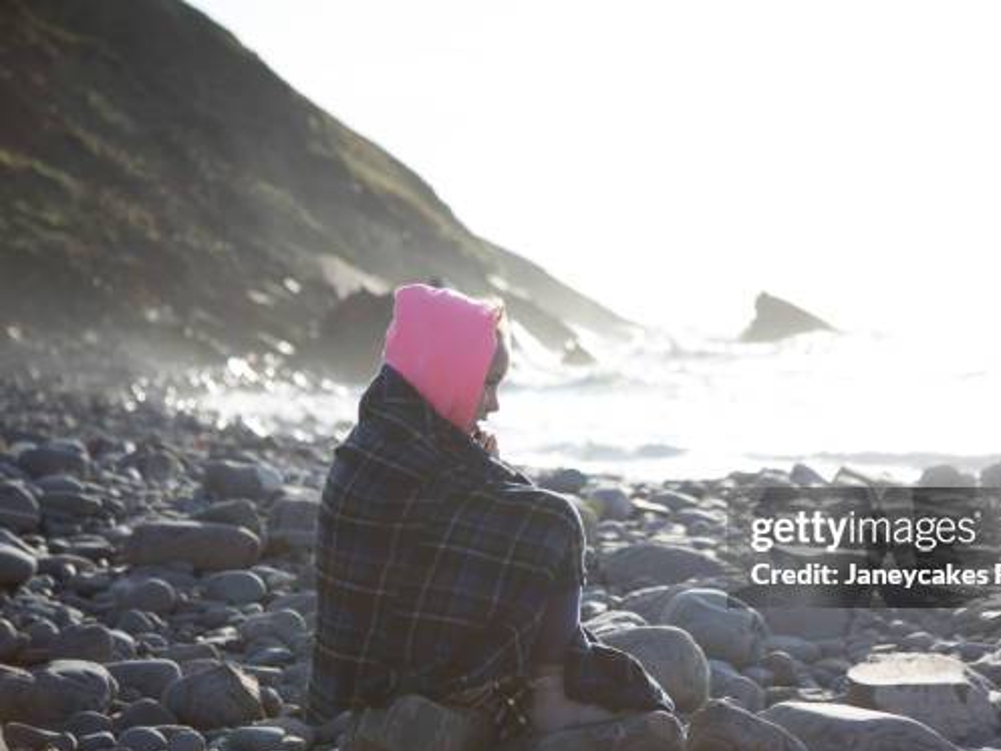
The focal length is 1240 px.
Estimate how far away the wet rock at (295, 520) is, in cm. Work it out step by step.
Endpoints: (294, 496), (294, 550)
Real size ≈ 31.9 cm
Apparent size = 550 − 496 = 54 px
Depth = focal length × real size ÷ apparent size = 1240 × 31.9 ÷ 54 = 732.5 cm
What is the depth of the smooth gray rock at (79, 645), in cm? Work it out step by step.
Endpoints: (53, 643), (115, 647)
Real size ≈ 25.4 cm
Apparent size = √((115 − 53)² + (647 − 643)²) = 62 px
Depth = focal length × real size ÷ apparent size = 1240 × 25.4 ÷ 62 = 508.0 cm
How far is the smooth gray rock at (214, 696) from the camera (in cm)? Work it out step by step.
Endpoints: (163, 698), (263, 698)
Real size ≈ 35.5 cm
Apparent size = 263 − 163 = 100 px
Depth = focal length × real size ÷ apparent size = 1240 × 35.5 ÷ 100 = 440.2 cm
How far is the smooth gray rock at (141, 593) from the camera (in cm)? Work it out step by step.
Endpoints: (112, 590), (178, 600)
Real size ≈ 32.0 cm
Apparent size = √((178 − 112)² + (600 − 590)²) = 67 px
Depth = focal length × real size ÷ apparent size = 1240 × 32.0 ÷ 67 = 592.2 cm
